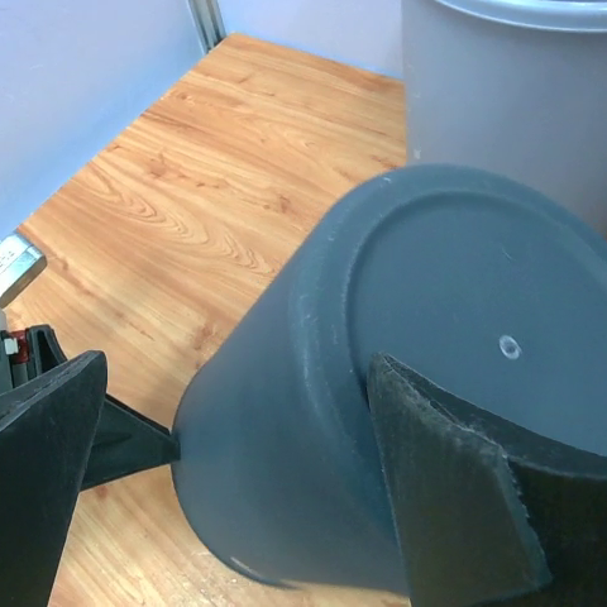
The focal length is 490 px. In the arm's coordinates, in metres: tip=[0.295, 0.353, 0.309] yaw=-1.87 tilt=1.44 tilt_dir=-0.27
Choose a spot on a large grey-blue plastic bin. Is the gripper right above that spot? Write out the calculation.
Large grey-blue plastic bin: at (539, 94)
Spot straight below the gripper: (322, 520)
Gap right in the image: about 0.158 m
Gap up in the image: about 0.188 m
Image right, in the arm's axes = (cos(yaw), sin(yaw)) = (cos(-1.87), sin(-1.87)) = (-0.295, -0.956)
Image up, in the arm's axes = (-sin(yaw), cos(yaw)) = (0.956, -0.295)
Move = gap right * image right + gap up * image up = 0.158 * (-0.295, -0.956) + 0.188 * (0.956, -0.295) = (0.133, -0.207) m
Target = tip + move = (0.295, 0.353) + (0.133, -0.207) = (0.428, 0.146) m
Length of the move = sqrt(0.133^2 + (-0.207)^2) = 0.246 m
Lined up (within 0.02 m)? 0.246 >= 0.02, so no
